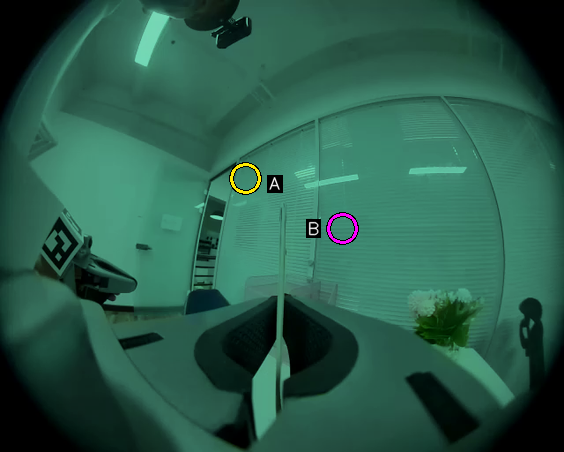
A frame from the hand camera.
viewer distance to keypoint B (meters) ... 0.7
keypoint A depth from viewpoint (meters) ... 1.5
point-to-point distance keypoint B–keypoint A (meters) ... 1.2
